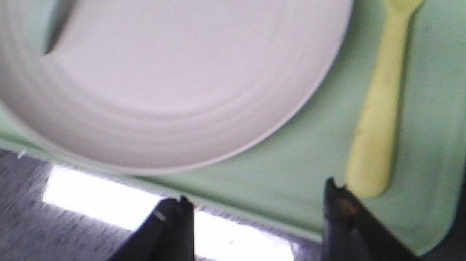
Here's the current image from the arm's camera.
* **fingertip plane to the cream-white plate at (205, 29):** 20.2 cm
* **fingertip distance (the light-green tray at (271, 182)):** 17.6 cm
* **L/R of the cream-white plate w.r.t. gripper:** left
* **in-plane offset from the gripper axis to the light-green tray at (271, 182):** right: 1.0 cm, down: 7.9 cm
